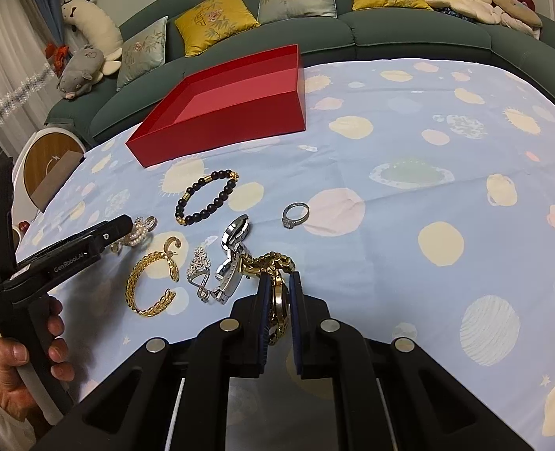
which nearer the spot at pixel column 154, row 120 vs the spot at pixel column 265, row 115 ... The spot at pixel column 265, row 115
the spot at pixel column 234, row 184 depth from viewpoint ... 22.5 cm
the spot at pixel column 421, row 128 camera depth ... 20.4 cm
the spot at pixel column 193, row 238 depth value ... 20.2 cm
